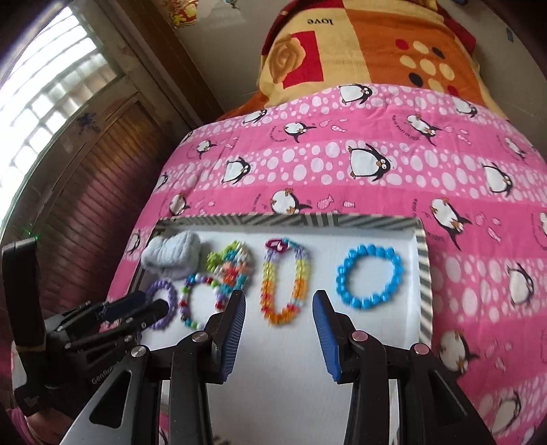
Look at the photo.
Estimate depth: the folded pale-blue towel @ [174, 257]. 0.224 metres
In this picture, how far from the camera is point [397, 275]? 0.162 metres
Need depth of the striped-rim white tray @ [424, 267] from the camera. 0.136 metres
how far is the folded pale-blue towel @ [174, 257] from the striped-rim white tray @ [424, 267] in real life 0.251 metres
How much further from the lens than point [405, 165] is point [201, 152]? 0.158 metres
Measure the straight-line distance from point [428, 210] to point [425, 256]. 0.081 metres
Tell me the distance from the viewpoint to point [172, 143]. 0.547 metres
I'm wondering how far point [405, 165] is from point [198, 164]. 0.335 metres
